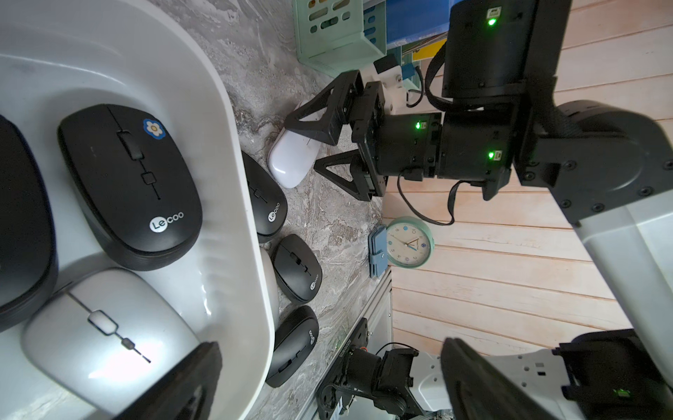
Subtracting the depth of the white storage box @ column 232, row 204 from that of the surface at column 414, row 297 gives 55.0 centimeters.
In this photo, of the surface at column 152, row 313 and the surface at column 537, row 304, the one closer to the camera is the surface at column 152, row 313.
Relative to the camera, the surface at column 360, row 244 sits at a depth of 50.0 centimeters.
The range from the camera to the surface at column 577, row 307 is 52.4 centimeters.
The picture puts the surface at column 436, row 231 at a depth of 63.2 centimeters.
